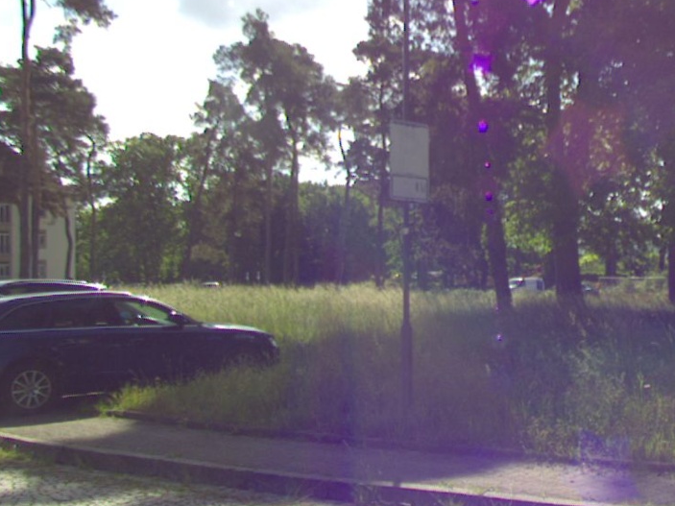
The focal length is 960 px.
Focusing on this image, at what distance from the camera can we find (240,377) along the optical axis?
11.2 metres

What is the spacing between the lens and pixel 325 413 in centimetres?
955

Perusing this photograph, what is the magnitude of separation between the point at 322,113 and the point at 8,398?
60.8 m

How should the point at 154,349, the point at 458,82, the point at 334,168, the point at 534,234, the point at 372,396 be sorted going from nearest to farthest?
the point at 372,396
the point at 154,349
the point at 458,82
the point at 534,234
the point at 334,168

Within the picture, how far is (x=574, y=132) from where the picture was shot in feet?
122

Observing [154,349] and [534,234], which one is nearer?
[154,349]

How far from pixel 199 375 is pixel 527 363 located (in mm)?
4231

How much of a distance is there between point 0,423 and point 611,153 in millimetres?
32572

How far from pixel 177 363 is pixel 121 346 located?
2.37ft

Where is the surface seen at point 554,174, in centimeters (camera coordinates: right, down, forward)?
(813, -286, 3495)

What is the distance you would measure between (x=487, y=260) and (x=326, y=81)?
4115 cm

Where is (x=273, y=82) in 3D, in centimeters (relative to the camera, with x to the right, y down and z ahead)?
(-427, -1164, 6878)

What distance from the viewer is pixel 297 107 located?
2825 inches

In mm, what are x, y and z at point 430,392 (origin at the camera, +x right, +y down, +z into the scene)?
(923, 1312, 9240)

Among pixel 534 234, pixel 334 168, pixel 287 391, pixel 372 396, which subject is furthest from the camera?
pixel 334 168

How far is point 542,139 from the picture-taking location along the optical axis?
141ft

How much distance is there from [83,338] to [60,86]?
62.4 m

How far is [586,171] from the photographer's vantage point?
1425 inches

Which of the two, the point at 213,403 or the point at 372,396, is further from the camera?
the point at 213,403

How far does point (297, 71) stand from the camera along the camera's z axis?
7125cm

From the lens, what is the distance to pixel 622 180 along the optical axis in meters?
37.5

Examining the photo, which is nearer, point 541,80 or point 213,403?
point 213,403

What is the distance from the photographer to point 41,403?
1219 centimetres
